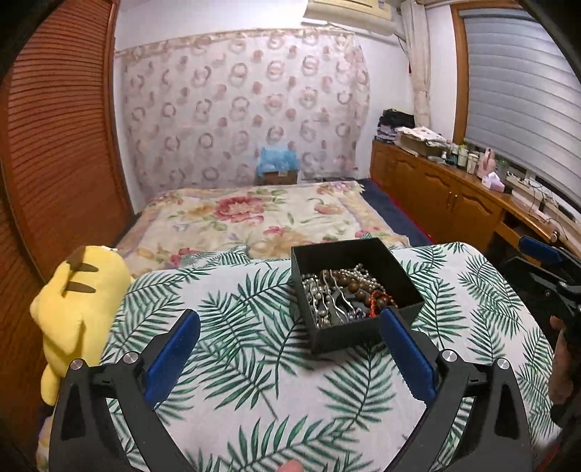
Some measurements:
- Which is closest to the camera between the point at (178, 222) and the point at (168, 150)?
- Going with the point at (178, 222).
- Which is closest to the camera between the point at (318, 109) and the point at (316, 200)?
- Going with the point at (316, 200).
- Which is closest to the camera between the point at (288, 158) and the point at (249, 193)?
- Going with the point at (249, 193).
